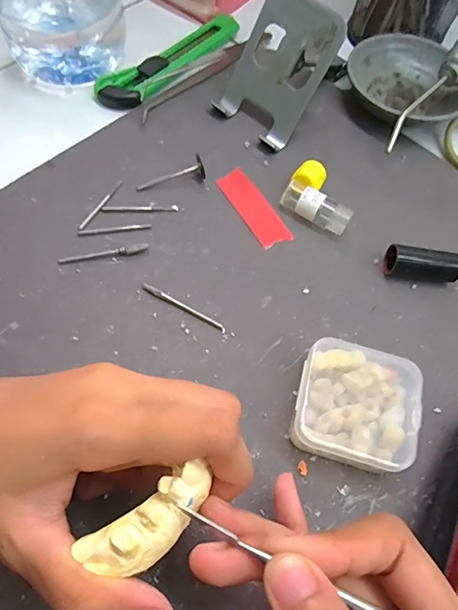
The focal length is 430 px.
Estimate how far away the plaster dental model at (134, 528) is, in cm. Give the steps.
Edge pixels: (85, 569), (212, 475)
Actual size ≈ 5.1 cm
Apparent size = √((212 - 85)² + (569 - 475)²) = 158 px
Depth = focal length × actual size / apparent size = 430 × 5.1 / 158 = 13.9 cm
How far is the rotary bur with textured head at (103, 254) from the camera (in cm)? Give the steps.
Edge pixels: (58, 264), (149, 247)
Actual size ≈ 5.3 cm
Apparent size = √((149 - 58)² + (264 - 247)²) = 93 px
Depth = focal length × actual size / apparent size = 430 × 5.3 / 93 = 24.5 cm
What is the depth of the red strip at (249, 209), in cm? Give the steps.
Edge pixels: (228, 172), (280, 242)
Actual size ≈ 5.4 cm
Apparent size = √((280 - 228)² + (242 - 172)²) = 87 px
Depth = focal length × actual size / apparent size = 430 × 5.4 / 87 = 26.7 cm
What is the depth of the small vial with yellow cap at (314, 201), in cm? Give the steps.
Edge pixels: (289, 180), (352, 216)
Actual size ≈ 4.5 cm
Apparent size = √((352 - 289)² + (216 - 180)²) = 73 px
Depth = focal length × actual size / apparent size = 430 × 4.5 / 73 = 26.5 cm
